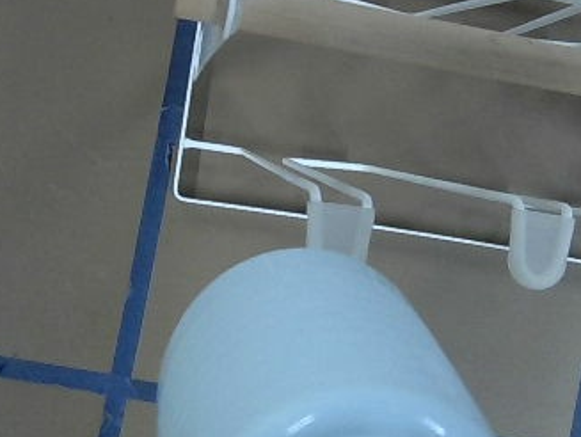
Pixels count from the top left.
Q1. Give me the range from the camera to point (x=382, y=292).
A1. 17.4 cm

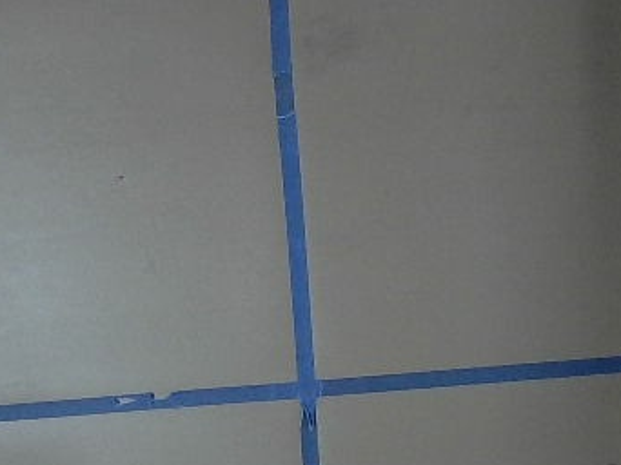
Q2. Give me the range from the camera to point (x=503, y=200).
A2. 46.6 cm

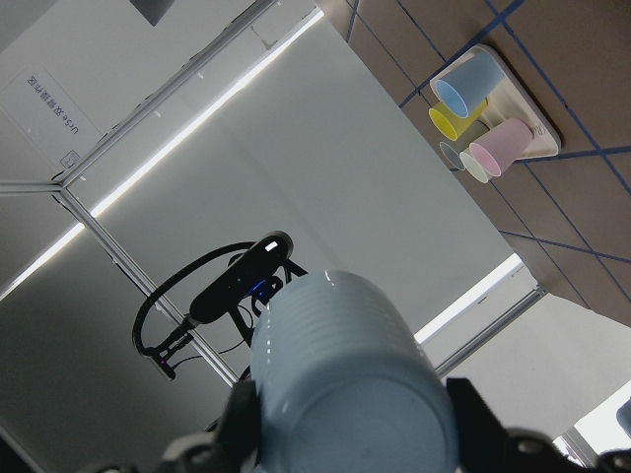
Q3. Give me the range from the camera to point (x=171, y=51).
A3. 241.7 cm

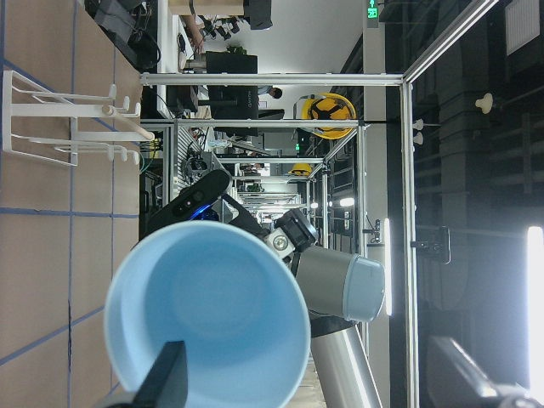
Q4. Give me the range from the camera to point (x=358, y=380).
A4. 51.9 cm

